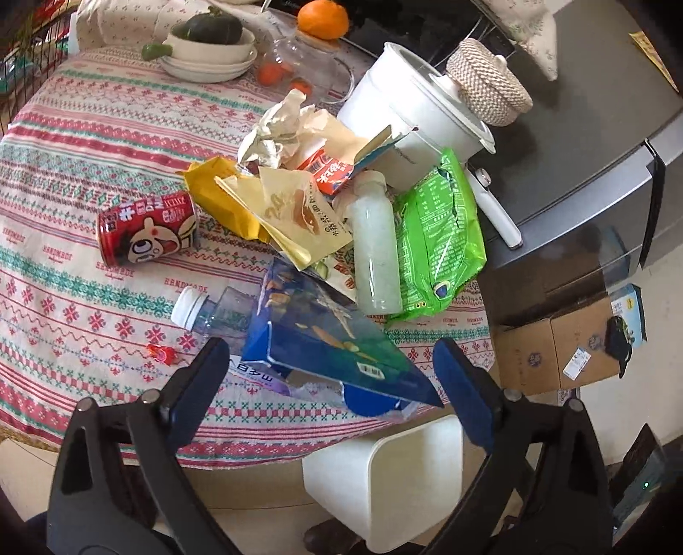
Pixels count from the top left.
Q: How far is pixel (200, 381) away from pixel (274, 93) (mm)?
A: 448 mm
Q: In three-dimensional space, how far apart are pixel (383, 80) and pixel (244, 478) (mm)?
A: 724 mm
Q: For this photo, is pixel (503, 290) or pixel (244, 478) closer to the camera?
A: Pixel (244, 478)
